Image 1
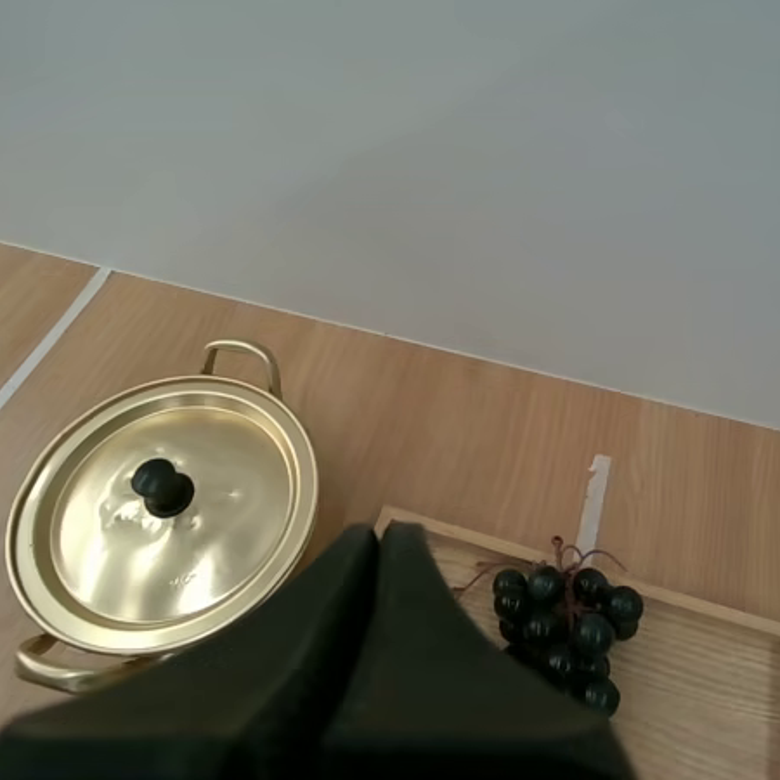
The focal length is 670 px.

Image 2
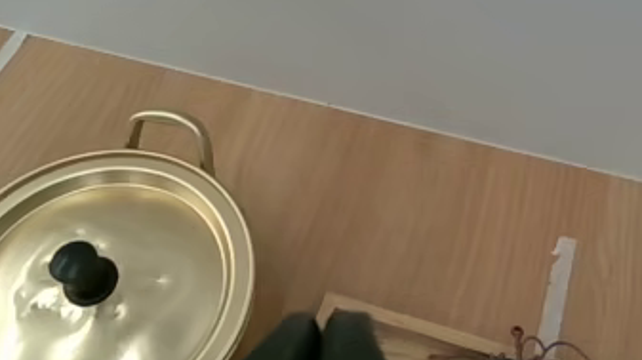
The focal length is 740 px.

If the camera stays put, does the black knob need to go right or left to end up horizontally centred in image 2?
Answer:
right
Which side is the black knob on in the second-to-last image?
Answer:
left
